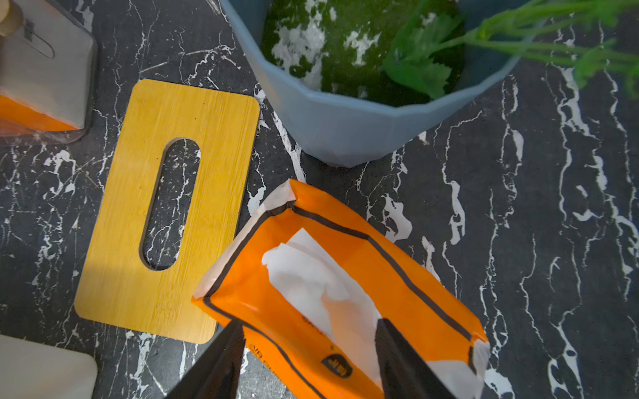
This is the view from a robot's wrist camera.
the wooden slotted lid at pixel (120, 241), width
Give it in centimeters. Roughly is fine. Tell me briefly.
My estimate is 13 centimetres.
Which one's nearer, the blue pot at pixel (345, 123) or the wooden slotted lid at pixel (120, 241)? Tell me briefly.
The blue pot is in front.
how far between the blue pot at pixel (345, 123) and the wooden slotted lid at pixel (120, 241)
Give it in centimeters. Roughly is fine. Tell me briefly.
~22 centimetres
